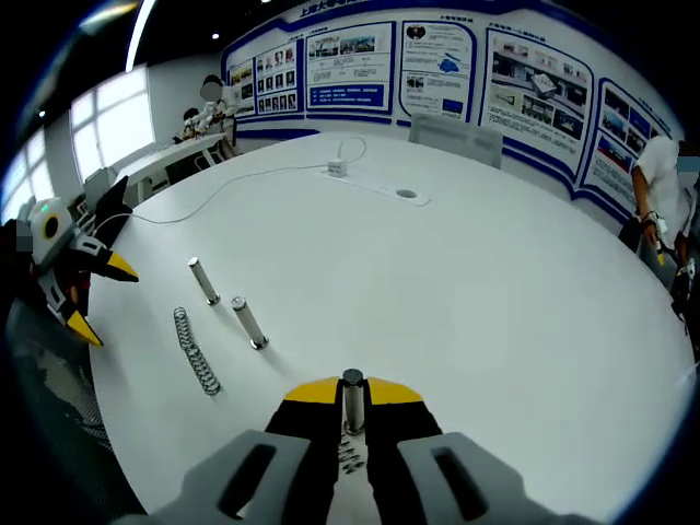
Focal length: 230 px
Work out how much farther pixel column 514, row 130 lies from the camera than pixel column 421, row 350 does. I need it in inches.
Approximately 43 in.
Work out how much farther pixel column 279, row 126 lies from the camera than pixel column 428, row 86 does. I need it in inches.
Approximately 53 in.
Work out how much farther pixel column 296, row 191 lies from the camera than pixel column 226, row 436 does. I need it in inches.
Approximately 12 in.
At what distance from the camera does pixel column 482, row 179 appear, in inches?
Approximately 23 in.
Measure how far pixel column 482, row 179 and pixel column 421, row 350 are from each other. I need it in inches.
Approximately 24 in.
